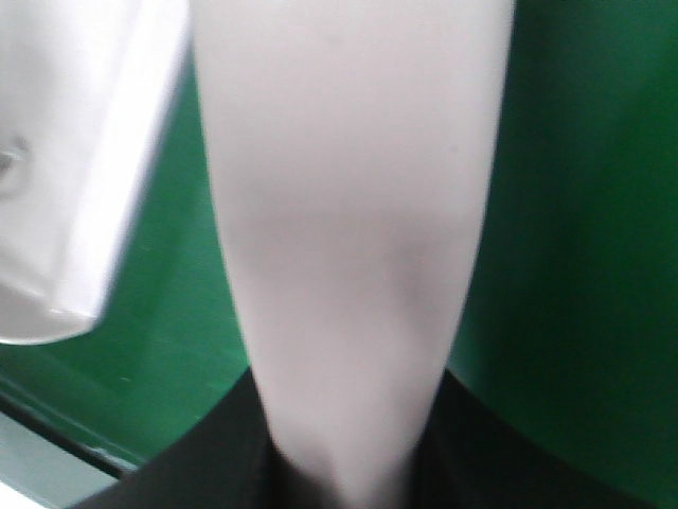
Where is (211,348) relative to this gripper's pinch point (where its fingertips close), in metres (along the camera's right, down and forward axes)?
(-0.062, 0.024, 0.134)

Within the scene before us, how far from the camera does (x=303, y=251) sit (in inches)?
2.79

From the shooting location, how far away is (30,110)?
246mm

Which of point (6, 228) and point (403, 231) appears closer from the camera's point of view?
point (403, 231)

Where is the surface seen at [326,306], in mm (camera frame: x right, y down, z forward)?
(-2, 10, 73)

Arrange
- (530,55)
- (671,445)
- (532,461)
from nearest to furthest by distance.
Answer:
1. (532,461)
2. (530,55)
3. (671,445)

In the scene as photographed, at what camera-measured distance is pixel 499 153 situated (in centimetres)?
14.7

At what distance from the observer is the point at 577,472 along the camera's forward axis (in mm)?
64

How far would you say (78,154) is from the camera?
0.247m

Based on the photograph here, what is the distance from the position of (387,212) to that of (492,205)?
0.299 ft

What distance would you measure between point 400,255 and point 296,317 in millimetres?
17

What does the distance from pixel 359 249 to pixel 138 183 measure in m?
0.185

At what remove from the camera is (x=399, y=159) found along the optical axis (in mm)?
68

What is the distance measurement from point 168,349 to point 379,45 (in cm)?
22.9

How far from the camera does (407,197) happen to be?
7.0cm

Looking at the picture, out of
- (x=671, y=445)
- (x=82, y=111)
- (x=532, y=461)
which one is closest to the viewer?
(x=532, y=461)

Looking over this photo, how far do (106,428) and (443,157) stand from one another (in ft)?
0.892

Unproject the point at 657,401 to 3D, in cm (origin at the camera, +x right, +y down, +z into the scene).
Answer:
(9.2, 4.8, 15.3)

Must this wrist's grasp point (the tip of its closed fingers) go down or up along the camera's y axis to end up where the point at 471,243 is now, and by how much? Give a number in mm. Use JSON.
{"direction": "up", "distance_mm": 29}

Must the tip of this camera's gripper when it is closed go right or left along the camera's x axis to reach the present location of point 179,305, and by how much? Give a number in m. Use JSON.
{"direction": "left", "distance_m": 0.076}

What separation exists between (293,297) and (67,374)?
0.248 m

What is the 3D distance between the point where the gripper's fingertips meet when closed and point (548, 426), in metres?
0.088

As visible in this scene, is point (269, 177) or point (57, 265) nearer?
point (269, 177)

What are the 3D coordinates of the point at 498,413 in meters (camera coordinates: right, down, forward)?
(0.073, 0.081, 0.244)

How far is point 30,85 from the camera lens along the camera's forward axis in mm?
244

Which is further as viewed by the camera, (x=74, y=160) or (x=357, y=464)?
(x=74, y=160)

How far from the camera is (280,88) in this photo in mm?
65
